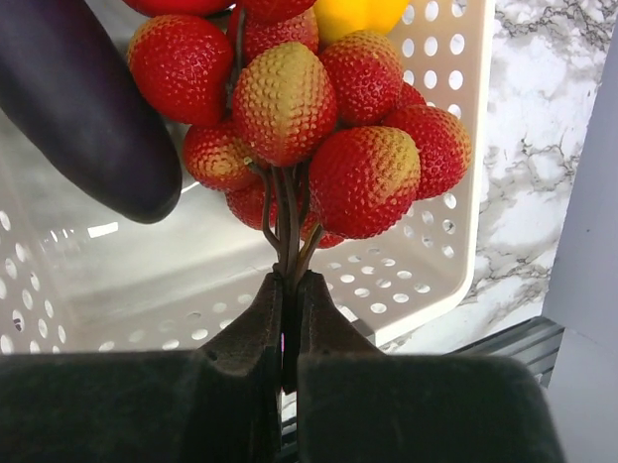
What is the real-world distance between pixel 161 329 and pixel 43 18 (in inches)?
5.74

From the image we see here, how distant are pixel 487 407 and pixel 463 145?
12.8 cm

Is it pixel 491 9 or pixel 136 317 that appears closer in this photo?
pixel 491 9

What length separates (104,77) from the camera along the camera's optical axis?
13.8 cm

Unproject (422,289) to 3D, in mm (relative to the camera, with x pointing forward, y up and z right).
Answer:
(214, -32, 63)

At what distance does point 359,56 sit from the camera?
0.452ft

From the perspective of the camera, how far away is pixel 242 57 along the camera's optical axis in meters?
0.14

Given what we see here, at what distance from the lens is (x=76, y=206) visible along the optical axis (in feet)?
0.61

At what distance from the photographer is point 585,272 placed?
40.3 centimetres

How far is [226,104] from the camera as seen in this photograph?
15.0 centimetres

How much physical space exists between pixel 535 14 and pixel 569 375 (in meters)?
0.40

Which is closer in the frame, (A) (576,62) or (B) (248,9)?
(B) (248,9)

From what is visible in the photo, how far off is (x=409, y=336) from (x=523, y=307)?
0.16m

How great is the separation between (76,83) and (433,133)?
0.12m

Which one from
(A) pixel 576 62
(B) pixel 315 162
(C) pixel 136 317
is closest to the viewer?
(B) pixel 315 162

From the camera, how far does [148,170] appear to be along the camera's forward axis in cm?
15.5

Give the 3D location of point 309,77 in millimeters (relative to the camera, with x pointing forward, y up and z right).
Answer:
(121, 48, 0)

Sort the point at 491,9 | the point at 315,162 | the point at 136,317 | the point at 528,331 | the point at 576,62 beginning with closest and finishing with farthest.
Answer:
the point at 315,162 < the point at 491,9 < the point at 136,317 < the point at 576,62 < the point at 528,331

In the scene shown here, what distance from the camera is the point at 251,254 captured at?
238 millimetres

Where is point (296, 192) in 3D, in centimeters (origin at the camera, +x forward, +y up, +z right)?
(13.9, 1.4, -0.5)

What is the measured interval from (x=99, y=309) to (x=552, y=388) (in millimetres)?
518

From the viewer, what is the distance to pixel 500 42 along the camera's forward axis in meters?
0.27

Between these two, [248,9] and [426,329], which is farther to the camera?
[426,329]
